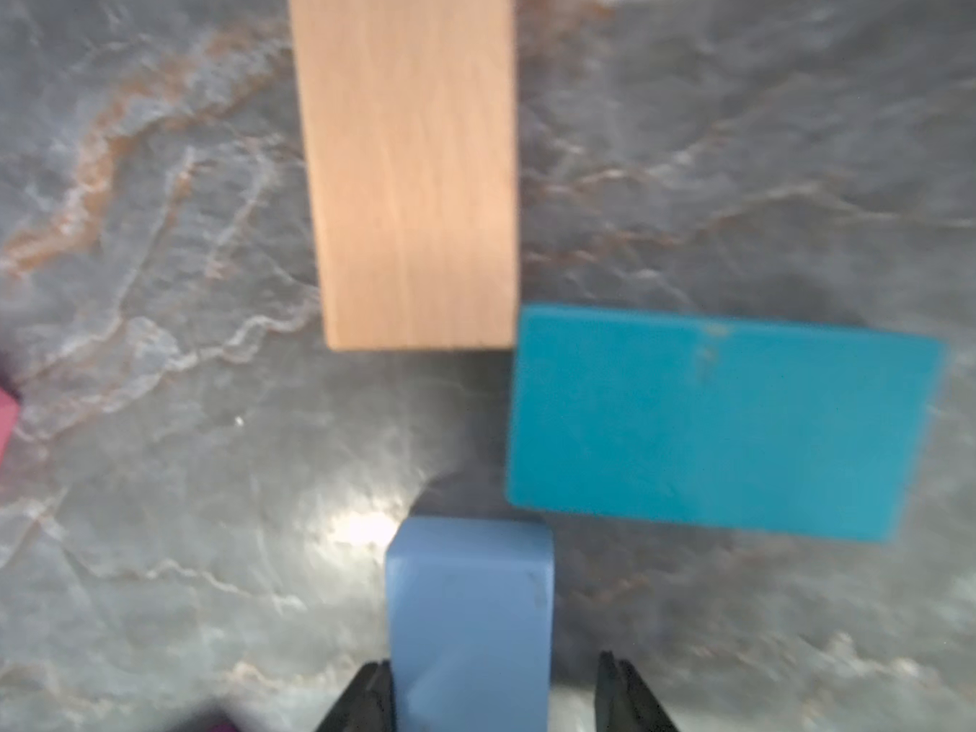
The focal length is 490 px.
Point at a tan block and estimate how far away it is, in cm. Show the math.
Pixel: (411, 170)
Endpoints: (308, 175), (517, 171)
Size in pixels = √((517 - 308)² + (175 - 171)²) = 209 px
Actual size ≈ 3.0 cm
Distance from the camera = focal length × actual size / size in pixels = 490 × 3.0 / 209 = 7.0 cm
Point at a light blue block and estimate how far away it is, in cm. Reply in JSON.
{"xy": [468, 671], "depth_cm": 8.7}
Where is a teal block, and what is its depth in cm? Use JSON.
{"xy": [716, 424], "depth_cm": 7.3}
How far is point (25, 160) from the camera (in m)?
0.085
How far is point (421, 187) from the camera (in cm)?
6.8
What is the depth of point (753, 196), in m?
0.077
